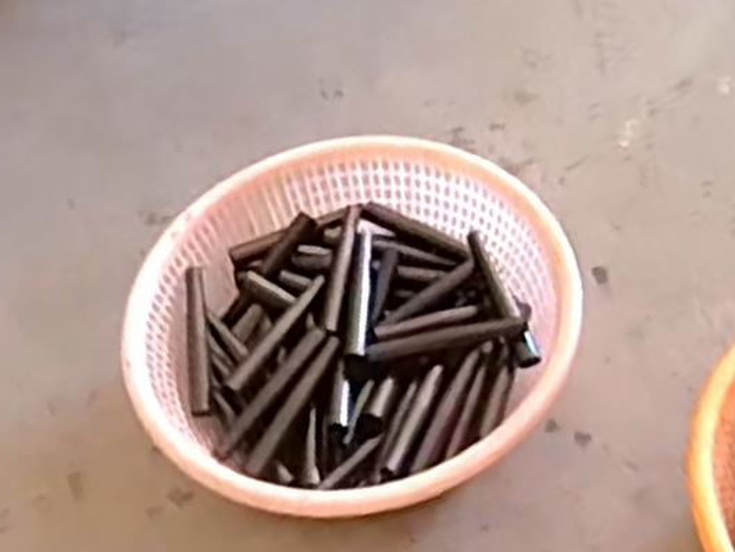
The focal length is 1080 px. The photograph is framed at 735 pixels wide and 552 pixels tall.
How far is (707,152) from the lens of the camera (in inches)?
47.39

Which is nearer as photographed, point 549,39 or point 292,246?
point 292,246

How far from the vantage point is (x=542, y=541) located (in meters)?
0.937

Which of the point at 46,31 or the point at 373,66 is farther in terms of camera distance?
the point at 46,31

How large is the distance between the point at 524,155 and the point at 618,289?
20.6cm

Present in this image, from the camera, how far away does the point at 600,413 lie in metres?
1.009

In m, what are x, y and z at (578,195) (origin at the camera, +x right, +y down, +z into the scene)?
(0.231, -0.088, 1.178)

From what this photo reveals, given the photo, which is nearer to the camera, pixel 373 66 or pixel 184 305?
pixel 184 305

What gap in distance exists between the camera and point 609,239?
1.148 metres

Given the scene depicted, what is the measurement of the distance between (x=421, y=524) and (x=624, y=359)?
260mm

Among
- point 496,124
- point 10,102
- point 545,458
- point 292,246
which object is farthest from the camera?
point 10,102

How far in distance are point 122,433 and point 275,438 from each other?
16.5 cm

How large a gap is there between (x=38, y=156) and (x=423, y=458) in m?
0.670

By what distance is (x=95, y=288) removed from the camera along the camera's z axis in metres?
1.182

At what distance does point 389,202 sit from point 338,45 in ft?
1.201

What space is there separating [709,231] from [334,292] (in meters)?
0.411

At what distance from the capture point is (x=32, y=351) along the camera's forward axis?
1.143 m

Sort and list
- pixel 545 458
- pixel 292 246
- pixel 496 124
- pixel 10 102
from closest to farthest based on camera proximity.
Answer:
pixel 545 458 → pixel 292 246 → pixel 496 124 → pixel 10 102

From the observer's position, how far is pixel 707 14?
136.4 cm

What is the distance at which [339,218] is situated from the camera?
1.084 metres

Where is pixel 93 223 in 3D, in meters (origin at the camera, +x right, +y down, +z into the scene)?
(-0.311, -0.060, 1.239)

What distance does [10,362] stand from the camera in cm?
113.8

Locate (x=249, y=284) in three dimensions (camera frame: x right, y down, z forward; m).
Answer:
(-0.117, 0.008, 1.074)
